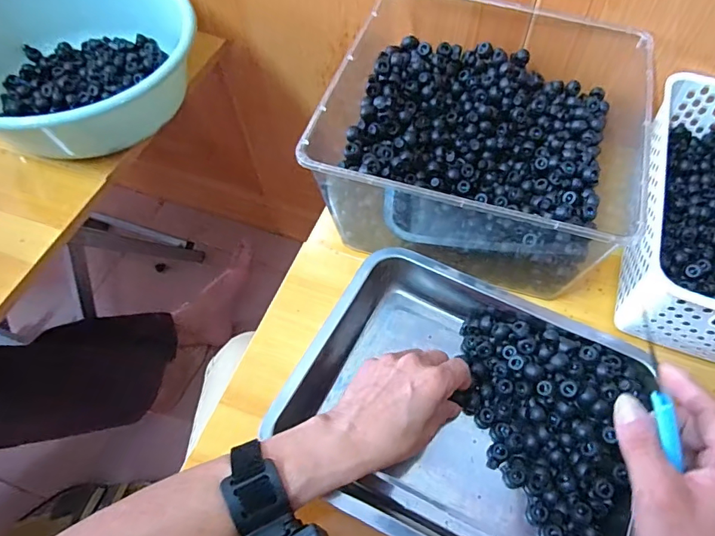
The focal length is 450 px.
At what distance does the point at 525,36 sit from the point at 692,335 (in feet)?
1.270

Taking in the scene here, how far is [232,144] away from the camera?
0.959 meters

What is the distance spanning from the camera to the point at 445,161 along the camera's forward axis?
52.1 centimetres

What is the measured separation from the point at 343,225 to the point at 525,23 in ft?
1.053

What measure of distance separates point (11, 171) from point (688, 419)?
0.808 meters

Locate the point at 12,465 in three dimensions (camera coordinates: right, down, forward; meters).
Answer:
(-0.661, 0.390, 0.921)

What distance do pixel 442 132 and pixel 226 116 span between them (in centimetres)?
50.6

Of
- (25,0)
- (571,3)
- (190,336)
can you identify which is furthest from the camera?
(190,336)

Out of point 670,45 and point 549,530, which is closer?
point 549,530

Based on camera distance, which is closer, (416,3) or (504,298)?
(504,298)

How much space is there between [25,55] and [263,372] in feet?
1.860

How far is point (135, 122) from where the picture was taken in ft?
1.915

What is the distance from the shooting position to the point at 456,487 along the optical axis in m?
0.380

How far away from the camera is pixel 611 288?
1.565ft

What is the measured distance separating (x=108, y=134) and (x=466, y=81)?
0.419m

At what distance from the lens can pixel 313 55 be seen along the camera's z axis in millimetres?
692

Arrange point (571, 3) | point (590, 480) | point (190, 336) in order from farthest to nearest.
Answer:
point (190, 336), point (571, 3), point (590, 480)

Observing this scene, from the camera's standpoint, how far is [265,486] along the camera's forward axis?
0.291 m

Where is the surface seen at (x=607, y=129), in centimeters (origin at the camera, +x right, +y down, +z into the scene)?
(29.7, -16.1, 52.2)

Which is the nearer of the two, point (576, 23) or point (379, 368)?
point (379, 368)

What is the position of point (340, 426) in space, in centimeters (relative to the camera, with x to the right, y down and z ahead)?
(-1.1, 12.0, 33.0)

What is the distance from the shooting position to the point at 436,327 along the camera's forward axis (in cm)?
46.4

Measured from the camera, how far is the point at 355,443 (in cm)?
32.1
